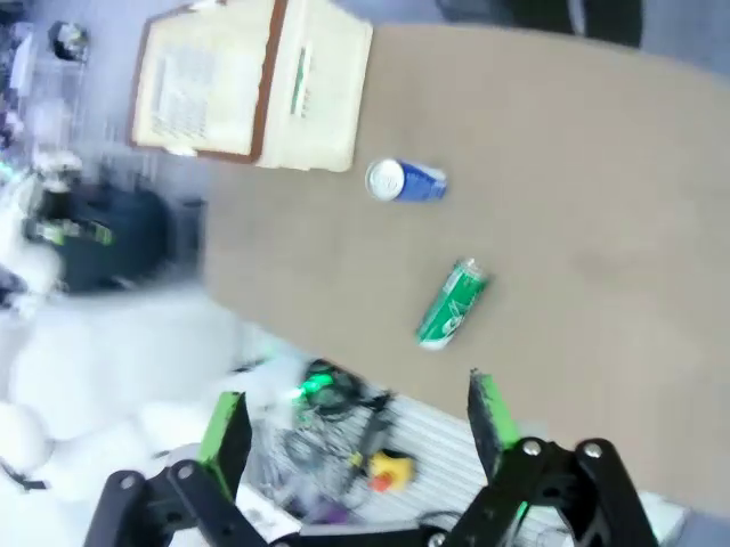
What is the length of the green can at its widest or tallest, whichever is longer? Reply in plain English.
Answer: 6 inches, roughly.
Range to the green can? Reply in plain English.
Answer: The camera is 21 inches from the green can.
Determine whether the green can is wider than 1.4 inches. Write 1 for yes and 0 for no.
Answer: 1
